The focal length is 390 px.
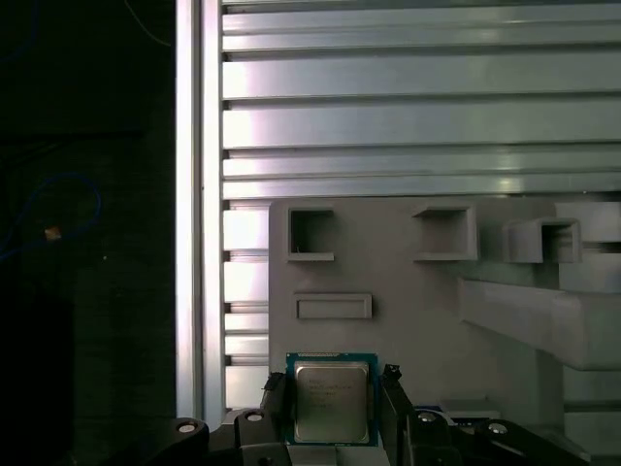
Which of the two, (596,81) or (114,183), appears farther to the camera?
(114,183)

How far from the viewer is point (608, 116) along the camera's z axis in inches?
11.77

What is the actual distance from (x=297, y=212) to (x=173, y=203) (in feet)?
3.25

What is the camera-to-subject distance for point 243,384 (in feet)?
0.96

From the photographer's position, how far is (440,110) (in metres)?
0.30

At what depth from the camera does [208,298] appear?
11.75 inches

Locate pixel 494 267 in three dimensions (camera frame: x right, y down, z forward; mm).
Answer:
(140, 22, 288)

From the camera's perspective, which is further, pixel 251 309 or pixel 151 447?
pixel 251 309

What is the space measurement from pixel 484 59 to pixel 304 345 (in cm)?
26.5

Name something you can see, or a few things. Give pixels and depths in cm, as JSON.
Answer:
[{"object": "grey fixture plate", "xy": [408, 291], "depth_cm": 28.8}, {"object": "cpu", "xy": [332, 408], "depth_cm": 15.2}, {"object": "worktop", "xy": [408, 126], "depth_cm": 30.3}]

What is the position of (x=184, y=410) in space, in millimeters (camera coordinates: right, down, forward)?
(-95, 132, 293)

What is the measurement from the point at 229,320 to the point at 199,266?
0.160 ft

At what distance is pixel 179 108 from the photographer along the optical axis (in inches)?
12.02

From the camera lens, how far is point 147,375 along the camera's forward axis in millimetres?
1137

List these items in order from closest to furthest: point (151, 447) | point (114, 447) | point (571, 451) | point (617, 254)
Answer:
point (151, 447) → point (571, 451) → point (617, 254) → point (114, 447)

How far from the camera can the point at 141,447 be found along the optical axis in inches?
3.72

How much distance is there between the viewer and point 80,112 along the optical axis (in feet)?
3.90

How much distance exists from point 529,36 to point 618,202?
149mm
